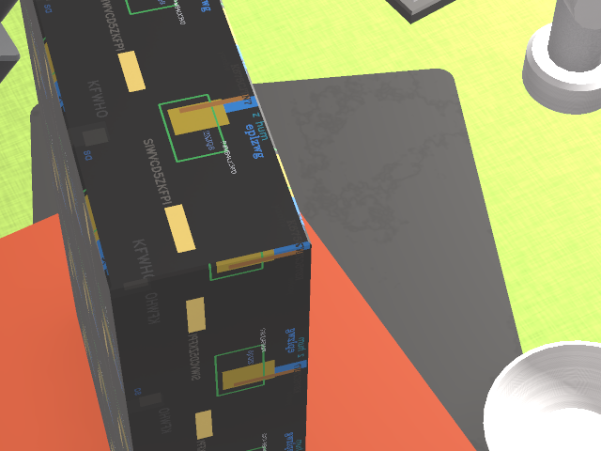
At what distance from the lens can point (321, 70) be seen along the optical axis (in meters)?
1.255

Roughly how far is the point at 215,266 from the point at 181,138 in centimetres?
4.6

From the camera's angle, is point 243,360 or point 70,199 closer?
point 243,360

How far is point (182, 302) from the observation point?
0.432 metres

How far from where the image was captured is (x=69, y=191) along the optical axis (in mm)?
524

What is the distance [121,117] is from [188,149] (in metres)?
0.023

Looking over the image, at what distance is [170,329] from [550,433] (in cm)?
65.2

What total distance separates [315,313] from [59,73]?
1.040 ft

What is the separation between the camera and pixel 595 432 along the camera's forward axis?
3.447 ft

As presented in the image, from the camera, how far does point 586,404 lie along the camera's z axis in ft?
3.481

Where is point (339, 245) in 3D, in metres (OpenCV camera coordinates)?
(0.029, 0.015, 1.148)

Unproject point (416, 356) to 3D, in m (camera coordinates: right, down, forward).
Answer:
(0.081, 0.092, 1.090)

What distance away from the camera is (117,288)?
0.419m

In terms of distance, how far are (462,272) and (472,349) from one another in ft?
0.215

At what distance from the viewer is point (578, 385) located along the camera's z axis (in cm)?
106.1

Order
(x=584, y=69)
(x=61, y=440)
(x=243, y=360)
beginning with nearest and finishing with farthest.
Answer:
(x=243, y=360), (x=61, y=440), (x=584, y=69)

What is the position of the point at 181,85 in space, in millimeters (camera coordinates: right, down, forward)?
(-35, -41, 462)

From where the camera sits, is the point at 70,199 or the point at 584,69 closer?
the point at 70,199

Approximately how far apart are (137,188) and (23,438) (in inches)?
12.11

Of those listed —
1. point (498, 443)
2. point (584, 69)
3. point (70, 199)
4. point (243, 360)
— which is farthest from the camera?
point (584, 69)

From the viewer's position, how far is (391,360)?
2.437ft

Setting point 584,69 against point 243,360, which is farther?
point 584,69

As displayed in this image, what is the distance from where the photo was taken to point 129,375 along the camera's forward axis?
0.453 m
